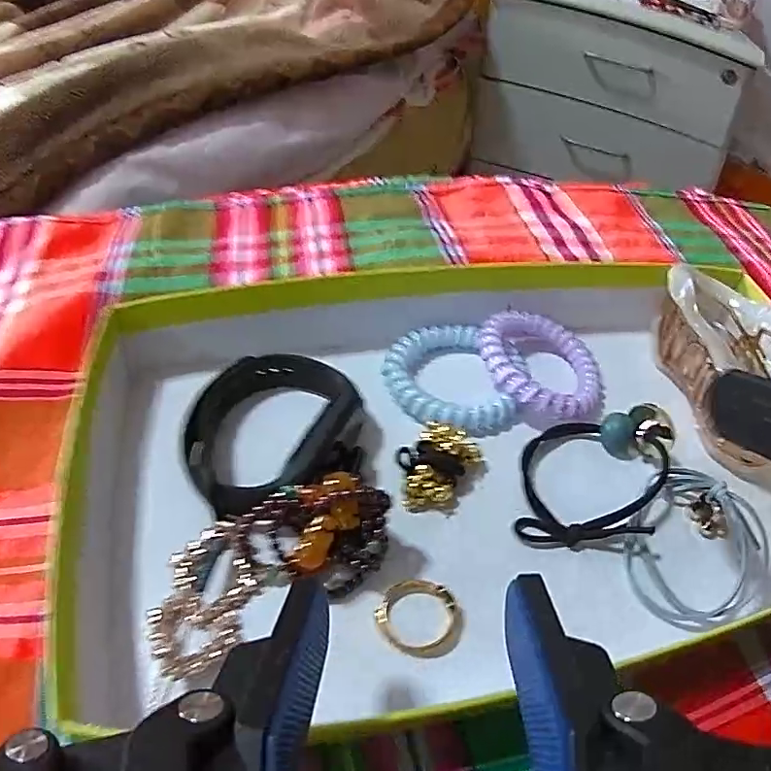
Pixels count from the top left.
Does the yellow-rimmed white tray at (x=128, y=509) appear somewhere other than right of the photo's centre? Yes
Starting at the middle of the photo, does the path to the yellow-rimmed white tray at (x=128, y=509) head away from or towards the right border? Away from
